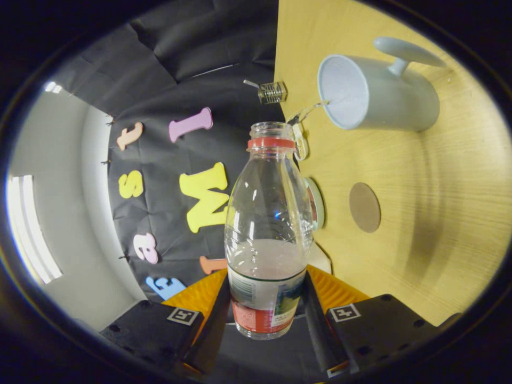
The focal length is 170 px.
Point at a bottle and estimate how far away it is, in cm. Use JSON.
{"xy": [266, 229], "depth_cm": 9.8}
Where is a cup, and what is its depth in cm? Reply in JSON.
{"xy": [381, 90], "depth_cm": 8.1}
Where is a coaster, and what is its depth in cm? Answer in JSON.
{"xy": [364, 206], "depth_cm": 34.4}
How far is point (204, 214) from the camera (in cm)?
88.4
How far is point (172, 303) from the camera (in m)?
0.077
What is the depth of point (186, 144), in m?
0.891
